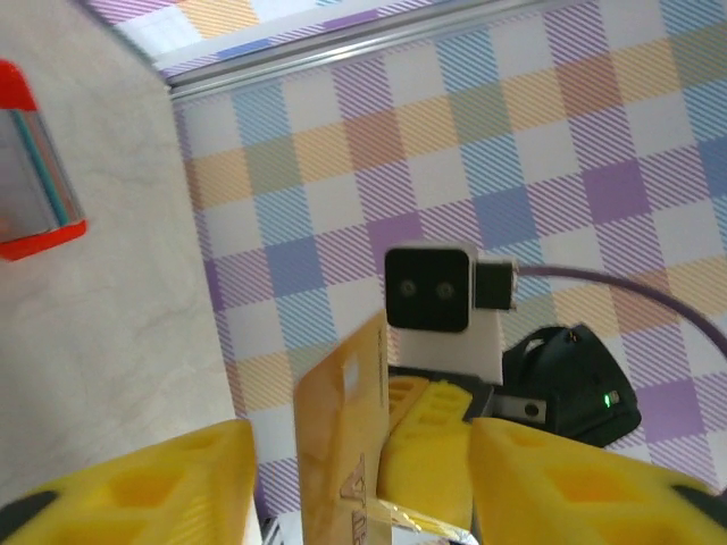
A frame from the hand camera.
Please report the distance between the lens and the surface at (349, 24). (in inches) A rough figure will do.
Depth: 28 inches.
How far away does the gold credit card at (335, 432) sit from the point where this was shot in inches? A rough figure will do.
Around 4 inches.
Work out how far the surface at (239, 281) is from the gold credit card at (335, 432). (in inches) A rough figure will do.
Close to 27 inches.
From the camera, how far is the surface at (67, 18) in inches? A rough figure will do.
18 inches.
What depth would a depth sensor at the camera report for the surface at (86, 244) in inches? A rough figure will do.
17 inches, roughly.
Is the surface at (239, 281) set back farther from the camera than the surface at (391, 296)?
yes
